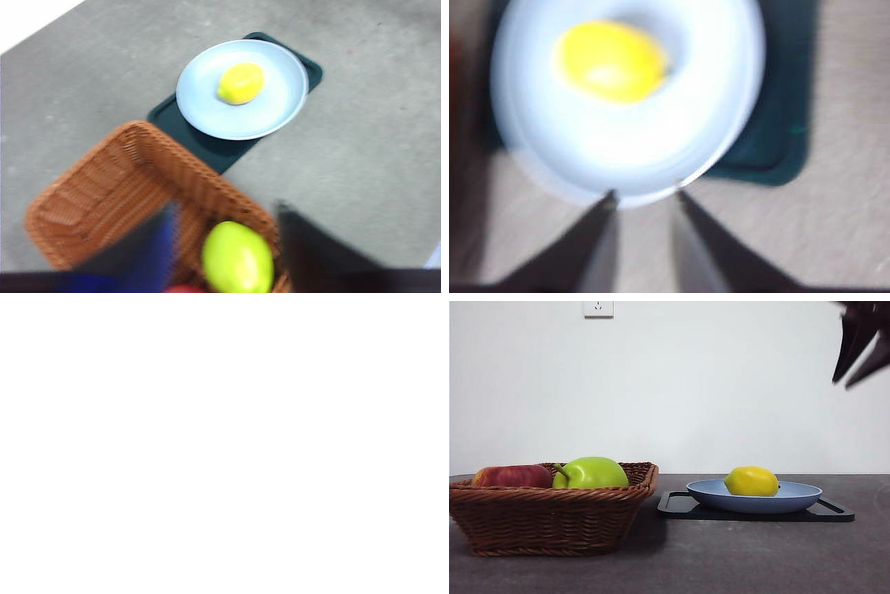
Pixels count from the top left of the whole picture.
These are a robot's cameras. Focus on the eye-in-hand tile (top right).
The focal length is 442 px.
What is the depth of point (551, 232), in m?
0.339
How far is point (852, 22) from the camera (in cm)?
27.2
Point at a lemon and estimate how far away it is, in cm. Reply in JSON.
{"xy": [611, 61], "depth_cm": 26.7}
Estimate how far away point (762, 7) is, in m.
0.289
